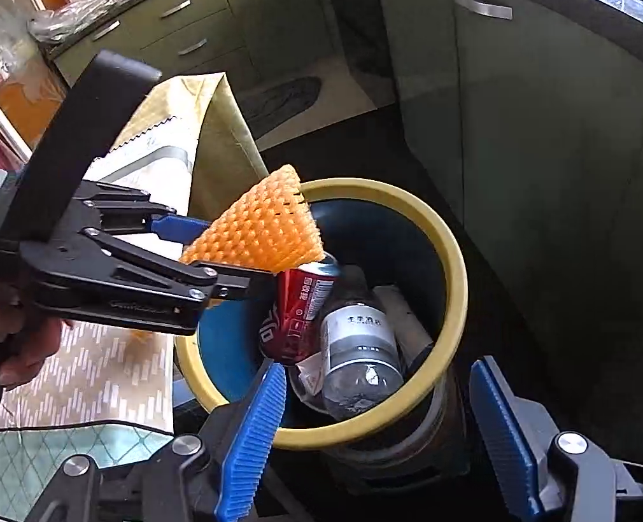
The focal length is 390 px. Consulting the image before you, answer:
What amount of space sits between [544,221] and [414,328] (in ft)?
1.145

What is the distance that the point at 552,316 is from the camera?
0.624 m

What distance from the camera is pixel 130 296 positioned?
0.145 metres

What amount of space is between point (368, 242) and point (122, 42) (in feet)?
5.778

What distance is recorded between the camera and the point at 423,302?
33.5 centimetres

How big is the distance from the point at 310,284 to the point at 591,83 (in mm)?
357

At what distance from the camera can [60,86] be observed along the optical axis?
144.4 centimetres

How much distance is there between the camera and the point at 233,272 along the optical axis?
204 millimetres

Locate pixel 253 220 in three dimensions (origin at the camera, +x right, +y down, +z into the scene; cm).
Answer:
(-3.9, -2.3, 22.0)

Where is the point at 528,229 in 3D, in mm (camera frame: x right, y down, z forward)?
(354, -57, 610)

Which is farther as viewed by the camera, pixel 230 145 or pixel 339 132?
pixel 339 132

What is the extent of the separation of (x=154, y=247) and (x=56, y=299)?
196 millimetres

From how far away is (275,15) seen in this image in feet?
5.110

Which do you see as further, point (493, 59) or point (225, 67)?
point (225, 67)

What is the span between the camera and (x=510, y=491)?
0.220 feet

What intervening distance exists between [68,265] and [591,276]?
1.875 feet

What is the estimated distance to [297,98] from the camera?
5.727 feet

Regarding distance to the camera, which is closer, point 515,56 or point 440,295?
point 440,295

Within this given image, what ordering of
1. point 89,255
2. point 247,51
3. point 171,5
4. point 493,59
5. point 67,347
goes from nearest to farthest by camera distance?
point 89,255
point 67,347
point 493,59
point 171,5
point 247,51

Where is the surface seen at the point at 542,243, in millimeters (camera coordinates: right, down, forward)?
(361, -31, 575)

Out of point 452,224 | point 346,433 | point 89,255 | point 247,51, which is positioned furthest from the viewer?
point 247,51

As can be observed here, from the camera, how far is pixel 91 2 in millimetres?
1303

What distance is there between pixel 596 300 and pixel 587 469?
0.521 m
